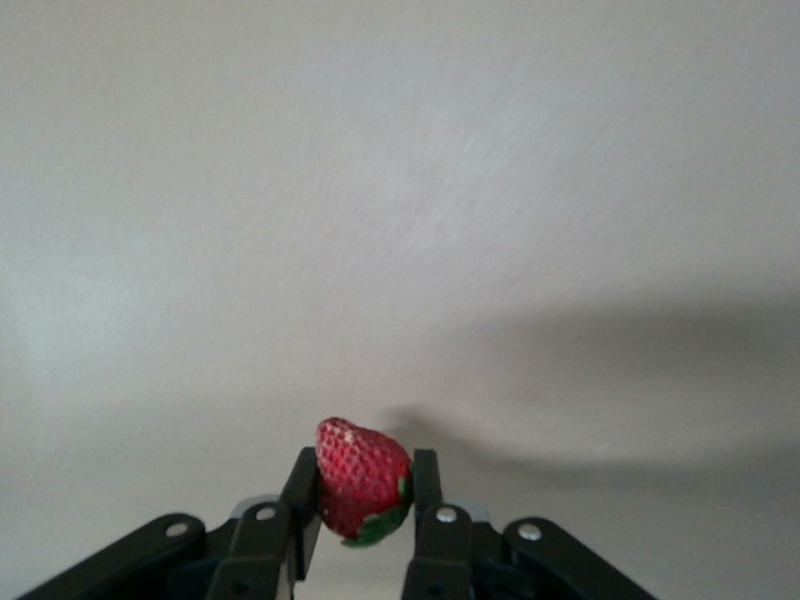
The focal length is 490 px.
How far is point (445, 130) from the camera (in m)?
0.171
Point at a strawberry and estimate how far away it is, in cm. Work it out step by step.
Location: (365, 468)
Edge pixels: (363, 428), (363, 545)
Size in pixels = 545 − 428 = 117 px
Real size ≈ 3.3 cm
Depth = focal length × real size / size in pixels = 490 × 3.3 / 117 = 13.8 cm
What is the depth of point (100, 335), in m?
0.236
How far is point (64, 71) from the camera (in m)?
0.226
